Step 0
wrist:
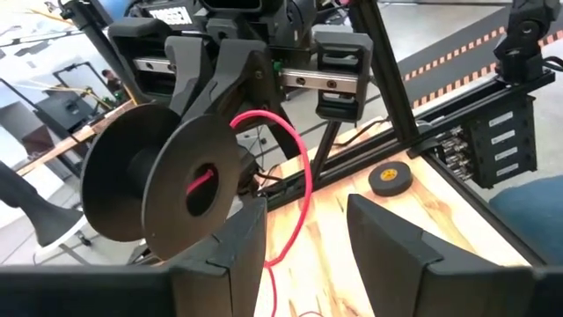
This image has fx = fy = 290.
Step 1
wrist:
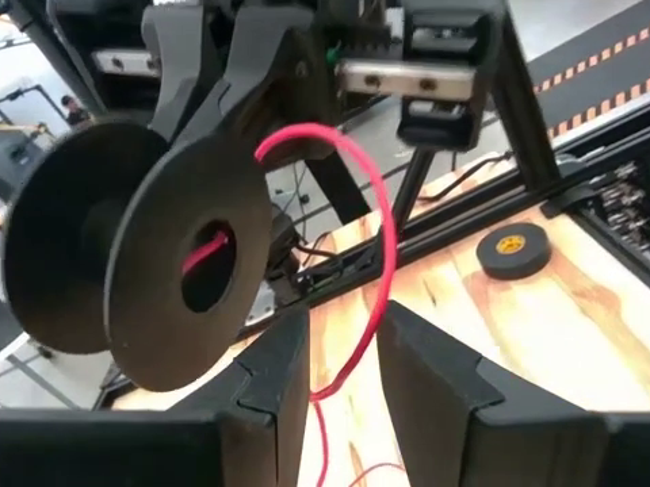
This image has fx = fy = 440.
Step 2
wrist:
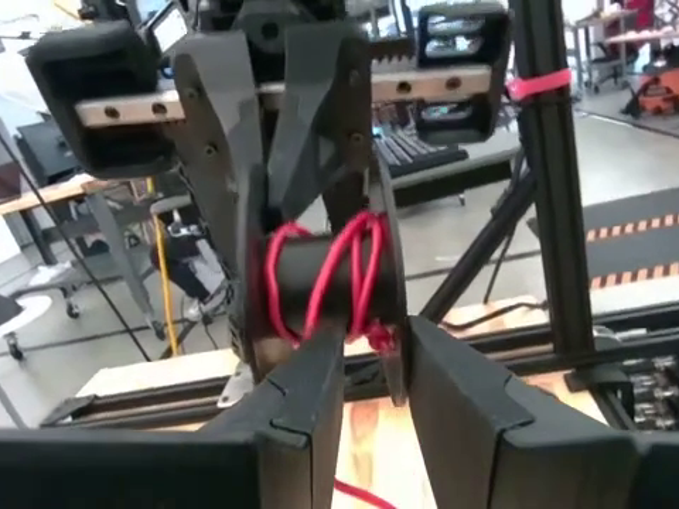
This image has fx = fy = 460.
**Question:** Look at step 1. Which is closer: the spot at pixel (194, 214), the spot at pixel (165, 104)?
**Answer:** spot at pixel (194, 214)

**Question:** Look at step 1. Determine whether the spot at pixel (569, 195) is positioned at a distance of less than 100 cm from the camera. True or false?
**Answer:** true

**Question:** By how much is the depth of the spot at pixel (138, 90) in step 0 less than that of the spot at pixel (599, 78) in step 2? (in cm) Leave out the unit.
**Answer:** 513.2

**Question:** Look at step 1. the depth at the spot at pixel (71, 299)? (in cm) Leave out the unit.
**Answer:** 10.9

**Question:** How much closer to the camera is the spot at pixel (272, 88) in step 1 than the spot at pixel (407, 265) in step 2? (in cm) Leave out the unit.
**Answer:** 248.9

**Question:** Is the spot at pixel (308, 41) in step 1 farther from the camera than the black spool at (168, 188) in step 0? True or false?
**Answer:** true

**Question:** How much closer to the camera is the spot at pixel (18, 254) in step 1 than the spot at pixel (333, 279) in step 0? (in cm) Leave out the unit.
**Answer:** 33.2

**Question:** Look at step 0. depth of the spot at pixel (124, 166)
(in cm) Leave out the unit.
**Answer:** 12.3

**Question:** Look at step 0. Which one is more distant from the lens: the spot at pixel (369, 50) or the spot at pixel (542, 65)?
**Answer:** spot at pixel (542, 65)

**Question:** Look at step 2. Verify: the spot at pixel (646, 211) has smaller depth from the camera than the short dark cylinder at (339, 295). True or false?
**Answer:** false

